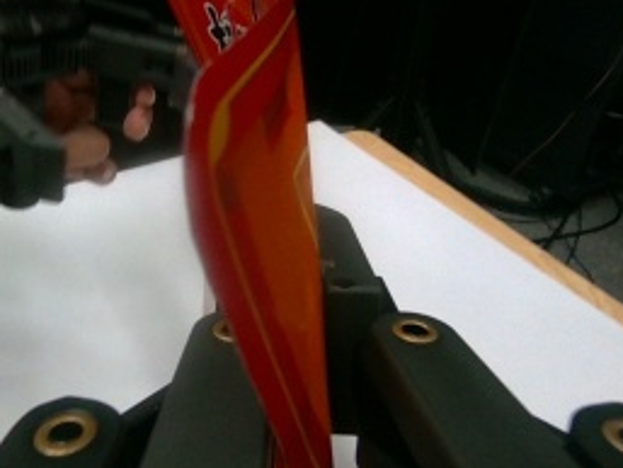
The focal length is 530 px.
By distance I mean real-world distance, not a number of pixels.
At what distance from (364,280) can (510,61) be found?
4.963 ft

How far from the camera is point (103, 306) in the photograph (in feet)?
1.452

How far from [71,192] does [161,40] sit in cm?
37.9

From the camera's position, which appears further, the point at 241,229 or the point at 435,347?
the point at 435,347

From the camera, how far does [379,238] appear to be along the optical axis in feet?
1.823

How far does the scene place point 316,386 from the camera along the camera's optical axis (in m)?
0.068

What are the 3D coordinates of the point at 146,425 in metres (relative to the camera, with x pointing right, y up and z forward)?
(-0.020, -0.023, 0.062)

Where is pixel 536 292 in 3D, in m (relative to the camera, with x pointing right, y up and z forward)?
(0.204, -0.053, 0.516)

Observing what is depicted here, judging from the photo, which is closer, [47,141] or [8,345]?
[47,141]

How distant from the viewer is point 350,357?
3.18 inches

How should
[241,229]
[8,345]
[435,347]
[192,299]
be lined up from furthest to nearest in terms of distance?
[192,299] → [8,345] → [435,347] → [241,229]

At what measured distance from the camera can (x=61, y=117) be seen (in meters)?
0.252

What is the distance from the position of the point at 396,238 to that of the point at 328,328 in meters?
0.487

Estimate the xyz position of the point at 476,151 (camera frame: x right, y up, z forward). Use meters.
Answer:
(0.478, 0.245, 1.627)

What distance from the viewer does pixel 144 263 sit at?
19.26 inches

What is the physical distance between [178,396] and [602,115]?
170.7 centimetres

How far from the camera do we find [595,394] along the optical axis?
43.3 centimetres

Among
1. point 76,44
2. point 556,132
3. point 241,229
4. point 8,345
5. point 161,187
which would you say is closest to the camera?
point 241,229

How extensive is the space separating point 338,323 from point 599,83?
158.7 centimetres

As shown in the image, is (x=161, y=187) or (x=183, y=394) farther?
(x=161, y=187)

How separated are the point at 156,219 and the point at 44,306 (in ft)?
0.494

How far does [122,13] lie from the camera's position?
9.49 inches

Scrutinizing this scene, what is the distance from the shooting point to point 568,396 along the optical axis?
0.427 meters
